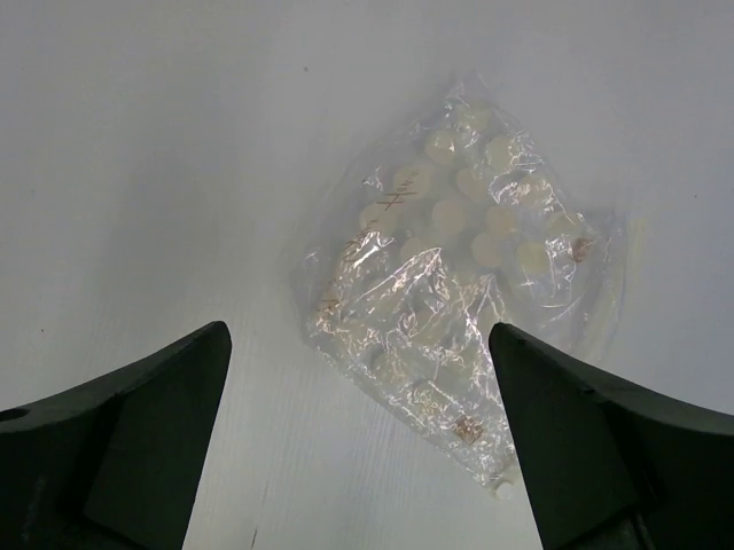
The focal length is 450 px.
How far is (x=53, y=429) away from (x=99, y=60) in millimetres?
394

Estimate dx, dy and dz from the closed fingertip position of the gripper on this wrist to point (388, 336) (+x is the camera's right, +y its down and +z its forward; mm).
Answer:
(18, 28, 220)

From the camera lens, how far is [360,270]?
36.9 centimetres

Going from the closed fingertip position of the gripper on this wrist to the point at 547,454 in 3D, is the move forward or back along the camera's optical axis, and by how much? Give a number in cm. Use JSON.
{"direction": "back", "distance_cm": 4.1}

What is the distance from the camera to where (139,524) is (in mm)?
90

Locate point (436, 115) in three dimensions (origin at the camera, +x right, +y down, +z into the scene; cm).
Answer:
(5.9, -14.3, 38.9)

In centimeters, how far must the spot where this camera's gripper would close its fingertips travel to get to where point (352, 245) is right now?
22.6

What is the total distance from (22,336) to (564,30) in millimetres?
530

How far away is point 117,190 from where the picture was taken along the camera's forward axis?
1.153 feet

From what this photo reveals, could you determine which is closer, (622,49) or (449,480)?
(449,480)

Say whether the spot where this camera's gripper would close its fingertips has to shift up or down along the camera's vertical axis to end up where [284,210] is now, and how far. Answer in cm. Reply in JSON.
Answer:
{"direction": "up", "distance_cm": 7.6}

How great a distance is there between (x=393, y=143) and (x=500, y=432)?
0.261m

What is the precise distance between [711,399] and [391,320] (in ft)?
1.002

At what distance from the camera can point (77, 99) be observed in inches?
13.92

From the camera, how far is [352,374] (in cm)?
36.3

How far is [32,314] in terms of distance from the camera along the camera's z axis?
1.108 ft

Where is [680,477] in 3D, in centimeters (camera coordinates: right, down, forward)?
(4.3, 2.8, 6.1)

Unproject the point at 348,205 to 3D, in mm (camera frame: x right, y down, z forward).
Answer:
(-17, -61, 372)

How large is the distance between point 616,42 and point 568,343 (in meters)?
0.288

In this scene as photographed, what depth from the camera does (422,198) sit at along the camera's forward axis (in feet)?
1.249

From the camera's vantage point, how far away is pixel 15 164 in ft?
1.129

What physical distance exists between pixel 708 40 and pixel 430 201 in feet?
1.075

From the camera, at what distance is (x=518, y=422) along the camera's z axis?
12.9 centimetres

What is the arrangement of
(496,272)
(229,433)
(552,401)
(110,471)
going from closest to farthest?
(110,471) → (552,401) → (229,433) → (496,272)

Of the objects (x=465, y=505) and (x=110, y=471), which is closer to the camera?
(x=110, y=471)

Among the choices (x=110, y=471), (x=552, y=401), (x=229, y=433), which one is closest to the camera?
(x=110, y=471)

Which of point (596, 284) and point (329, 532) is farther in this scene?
point (596, 284)
